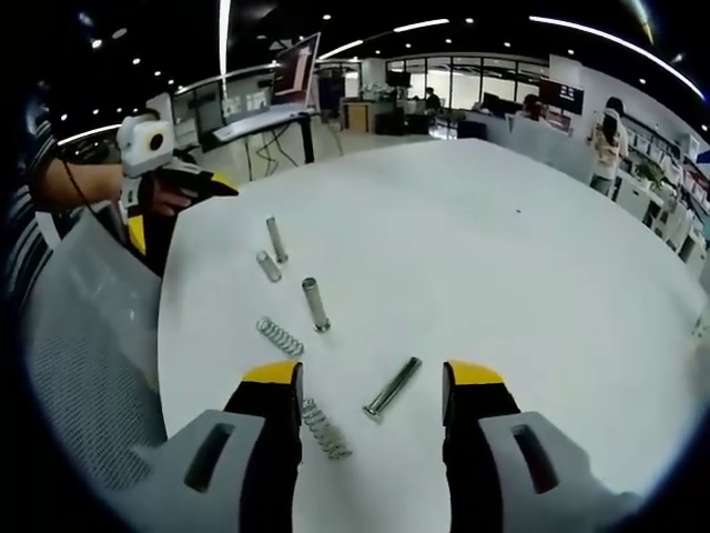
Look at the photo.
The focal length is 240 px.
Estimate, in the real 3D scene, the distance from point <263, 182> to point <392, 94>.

Approximately 4749mm.

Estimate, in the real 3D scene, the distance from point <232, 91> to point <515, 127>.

Approximately 4964mm.

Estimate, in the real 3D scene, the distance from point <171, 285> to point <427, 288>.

Approximately 351mm.

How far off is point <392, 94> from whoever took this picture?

Its depth is about 3889mm.

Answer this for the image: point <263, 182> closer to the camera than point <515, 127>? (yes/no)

yes

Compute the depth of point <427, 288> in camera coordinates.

Its depth is about 240mm.

